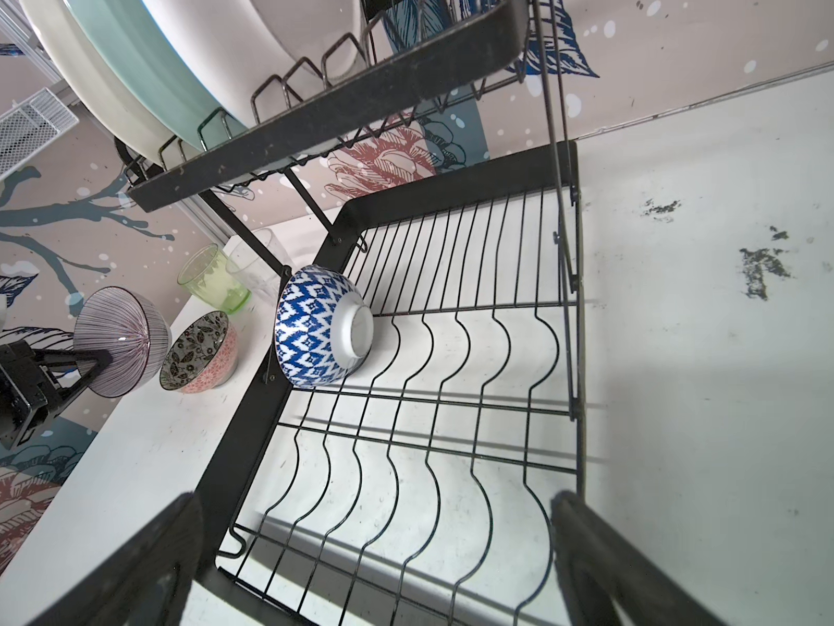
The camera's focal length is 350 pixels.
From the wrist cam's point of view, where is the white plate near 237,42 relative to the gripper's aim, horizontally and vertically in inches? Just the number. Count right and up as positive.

(-2.5, +4.6)

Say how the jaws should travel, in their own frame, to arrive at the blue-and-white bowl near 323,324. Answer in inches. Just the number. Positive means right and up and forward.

(-1.7, -2.5, +8.1)

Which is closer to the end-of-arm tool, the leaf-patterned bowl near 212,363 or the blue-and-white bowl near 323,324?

blue-and-white bowl

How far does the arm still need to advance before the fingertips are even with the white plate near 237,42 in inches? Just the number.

5.4

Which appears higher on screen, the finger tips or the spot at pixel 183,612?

the finger tips

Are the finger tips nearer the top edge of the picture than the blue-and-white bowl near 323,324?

no

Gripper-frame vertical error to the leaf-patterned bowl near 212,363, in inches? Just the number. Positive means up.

-6.6

